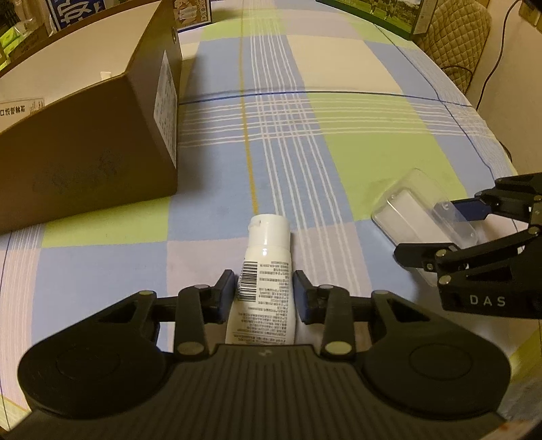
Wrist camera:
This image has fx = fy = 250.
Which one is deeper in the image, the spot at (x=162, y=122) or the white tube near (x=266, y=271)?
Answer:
The spot at (x=162, y=122)
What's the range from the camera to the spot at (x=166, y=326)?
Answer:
Around 0.148 metres
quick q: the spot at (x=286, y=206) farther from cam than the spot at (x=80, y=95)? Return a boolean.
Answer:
True
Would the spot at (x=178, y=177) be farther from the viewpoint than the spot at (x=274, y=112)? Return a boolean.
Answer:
False
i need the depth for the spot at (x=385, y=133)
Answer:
Around 0.242 metres
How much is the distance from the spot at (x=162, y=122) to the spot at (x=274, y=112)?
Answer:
Around 0.126 metres
